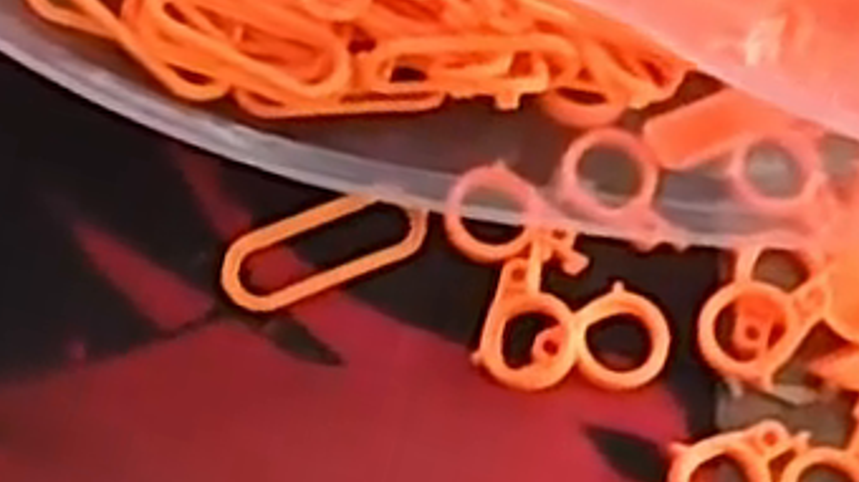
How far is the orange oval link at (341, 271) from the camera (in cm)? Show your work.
Edges: (223, 293), (426, 212)
Actual span ≈ 5.5 cm
Apparent span = √((426 − 223)² + (293 − 212)²) = 219 px
Focal length ≈ 1660 px
Depth = focal length × actual span / apparent span = 1660 × 5.5 / 219 = 41.7 cm
